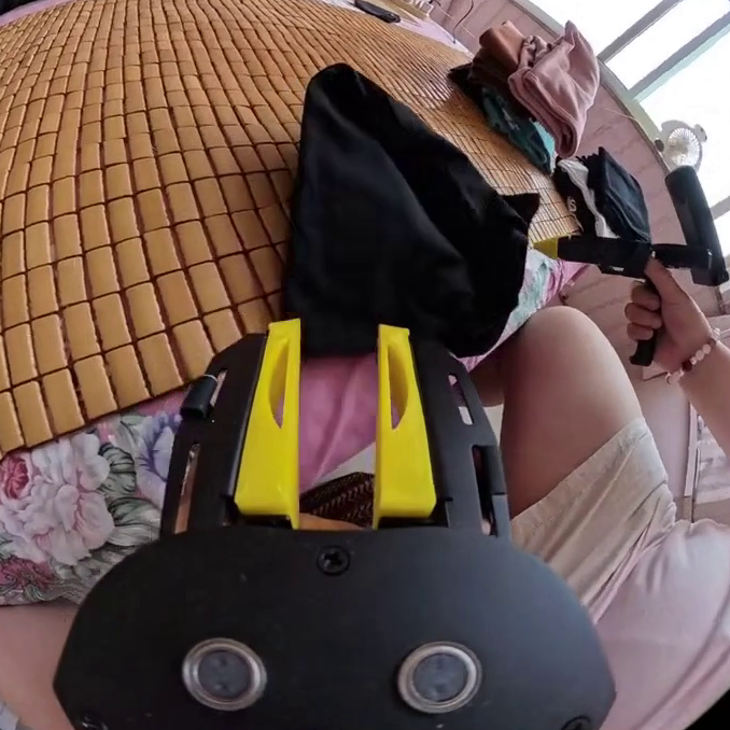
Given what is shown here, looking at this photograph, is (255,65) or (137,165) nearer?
(137,165)

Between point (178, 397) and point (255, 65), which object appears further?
point (255, 65)

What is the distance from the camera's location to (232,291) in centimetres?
23.5

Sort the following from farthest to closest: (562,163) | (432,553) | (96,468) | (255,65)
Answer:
(562,163), (255,65), (96,468), (432,553)

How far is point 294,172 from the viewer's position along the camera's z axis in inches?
11.40

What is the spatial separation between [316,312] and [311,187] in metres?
0.12

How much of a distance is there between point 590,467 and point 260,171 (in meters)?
0.51

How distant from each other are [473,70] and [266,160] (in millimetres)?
741

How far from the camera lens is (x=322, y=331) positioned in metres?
0.26

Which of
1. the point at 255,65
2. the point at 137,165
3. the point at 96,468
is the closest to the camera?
the point at 96,468

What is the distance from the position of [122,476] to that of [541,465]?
45.4cm

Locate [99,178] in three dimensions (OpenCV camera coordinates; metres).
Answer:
(-0.255, -0.170, 0.181)

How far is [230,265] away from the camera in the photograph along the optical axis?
0.24 metres

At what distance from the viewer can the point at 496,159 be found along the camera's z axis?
55.9 cm

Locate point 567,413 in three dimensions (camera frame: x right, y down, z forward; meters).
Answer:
(0.281, 0.075, 0.369)

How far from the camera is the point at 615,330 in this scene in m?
1.65

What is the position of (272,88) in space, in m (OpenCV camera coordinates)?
(-0.134, -0.407, 0.316)

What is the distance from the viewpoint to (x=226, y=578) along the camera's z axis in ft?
0.15

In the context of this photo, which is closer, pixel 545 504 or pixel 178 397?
pixel 178 397

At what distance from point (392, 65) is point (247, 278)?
702 mm

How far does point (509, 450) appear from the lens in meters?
0.43

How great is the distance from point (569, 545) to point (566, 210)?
875mm

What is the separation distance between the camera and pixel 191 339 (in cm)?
21.2
